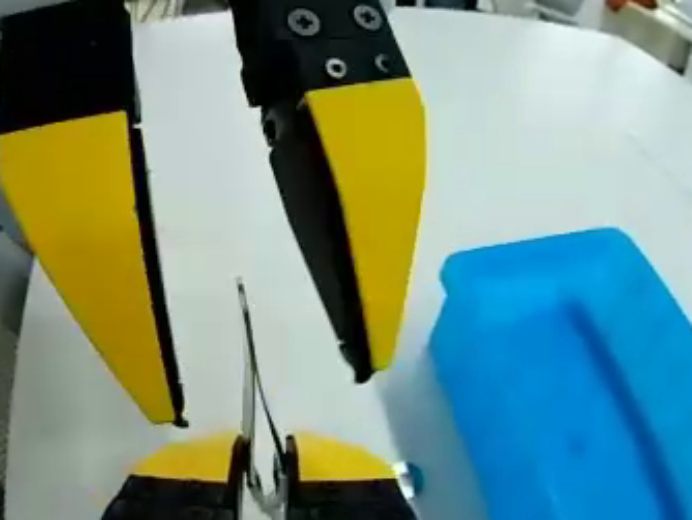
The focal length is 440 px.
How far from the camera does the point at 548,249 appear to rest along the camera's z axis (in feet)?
0.636

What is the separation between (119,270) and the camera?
0.182 ft

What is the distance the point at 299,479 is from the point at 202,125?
0.313m

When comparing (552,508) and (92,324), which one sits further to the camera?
(552,508)

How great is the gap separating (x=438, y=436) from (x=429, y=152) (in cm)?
22.2

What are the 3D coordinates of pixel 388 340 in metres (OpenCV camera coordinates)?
(0.007, 0.014, 0.074)

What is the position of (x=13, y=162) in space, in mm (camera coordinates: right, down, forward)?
(-50, -14, 51)

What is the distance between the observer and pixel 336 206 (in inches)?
2.72

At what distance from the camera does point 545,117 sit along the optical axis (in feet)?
1.357

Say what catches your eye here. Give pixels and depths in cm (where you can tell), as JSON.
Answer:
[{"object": "tweezers", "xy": [251, 398]}, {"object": "blue container", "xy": [585, 417], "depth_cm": 18.4}]

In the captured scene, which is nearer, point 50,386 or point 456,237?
point 50,386

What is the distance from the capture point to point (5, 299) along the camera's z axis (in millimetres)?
191

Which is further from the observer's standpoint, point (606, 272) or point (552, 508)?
point (606, 272)

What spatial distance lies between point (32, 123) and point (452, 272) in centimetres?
15.4

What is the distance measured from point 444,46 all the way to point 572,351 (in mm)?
465

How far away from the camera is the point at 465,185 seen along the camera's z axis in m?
0.307

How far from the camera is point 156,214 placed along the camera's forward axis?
0.252m

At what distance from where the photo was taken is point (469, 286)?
167mm
